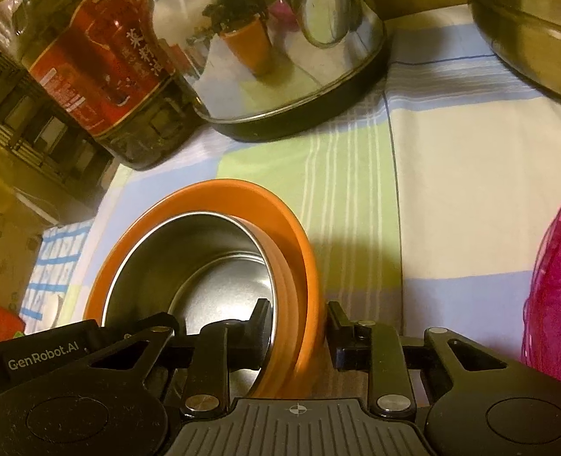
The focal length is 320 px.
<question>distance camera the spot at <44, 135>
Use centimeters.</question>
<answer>About 163.0 centimeters.</answer>
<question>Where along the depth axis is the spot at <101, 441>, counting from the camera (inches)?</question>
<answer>About 1.6 inches.</answer>
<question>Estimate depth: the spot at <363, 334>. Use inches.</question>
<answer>About 3.7 inches.</answer>
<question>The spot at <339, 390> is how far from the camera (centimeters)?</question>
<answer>About 15.5 centimeters.</answer>
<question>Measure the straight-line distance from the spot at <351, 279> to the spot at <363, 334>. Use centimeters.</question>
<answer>About 10.7 centimeters.</answer>
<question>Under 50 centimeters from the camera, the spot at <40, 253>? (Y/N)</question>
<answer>N.</answer>
